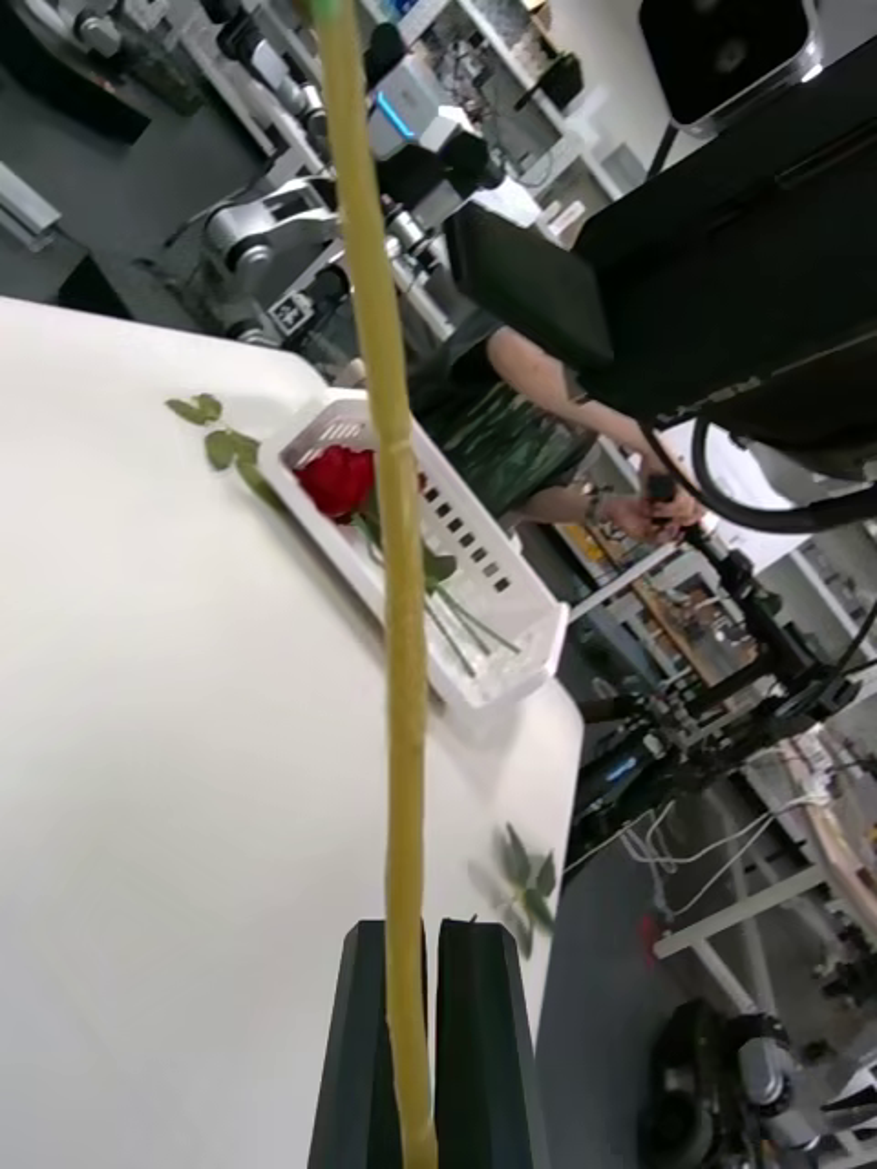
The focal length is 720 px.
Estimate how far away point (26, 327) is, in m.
0.579
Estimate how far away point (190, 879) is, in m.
0.387
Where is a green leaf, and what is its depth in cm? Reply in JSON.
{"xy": [220, 448], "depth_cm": 70.8}
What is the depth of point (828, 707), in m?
1.143
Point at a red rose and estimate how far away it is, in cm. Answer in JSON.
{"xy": [338, 484], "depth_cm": 71.7}
